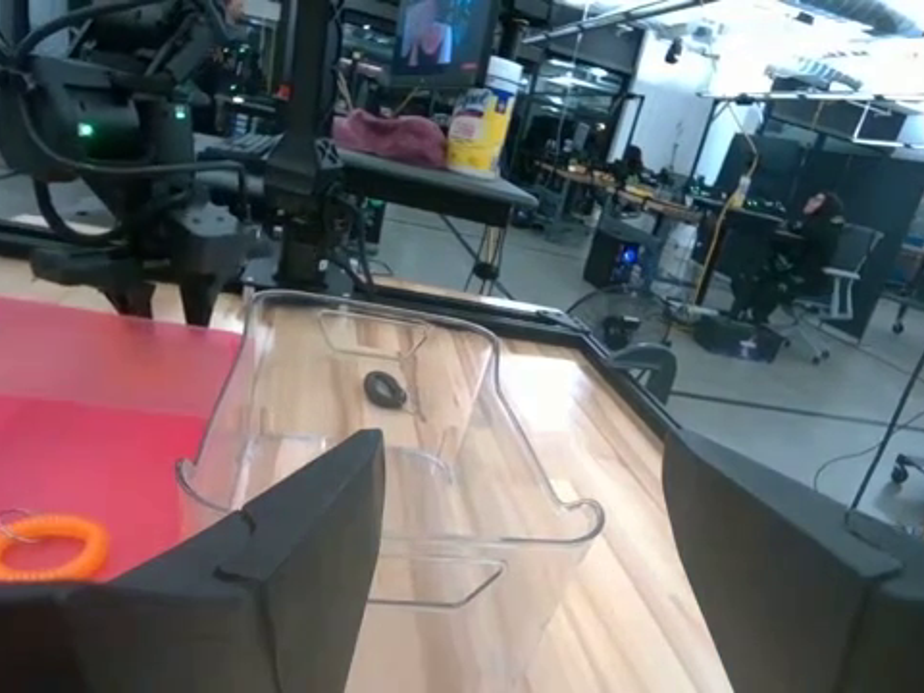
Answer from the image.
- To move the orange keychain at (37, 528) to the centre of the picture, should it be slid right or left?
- right
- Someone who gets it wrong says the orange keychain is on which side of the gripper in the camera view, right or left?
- right
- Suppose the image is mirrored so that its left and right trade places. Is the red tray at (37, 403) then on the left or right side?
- right
